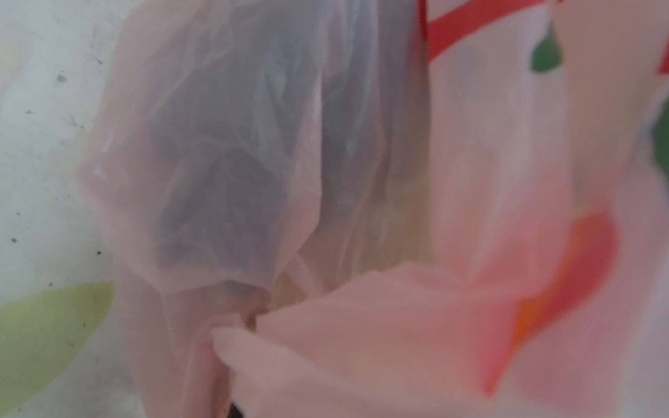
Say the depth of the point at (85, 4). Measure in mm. 88 millimetres
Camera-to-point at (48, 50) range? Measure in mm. 84 millimetres
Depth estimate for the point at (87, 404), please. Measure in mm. 96 millimetres
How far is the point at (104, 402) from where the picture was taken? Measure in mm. 99 millimetres
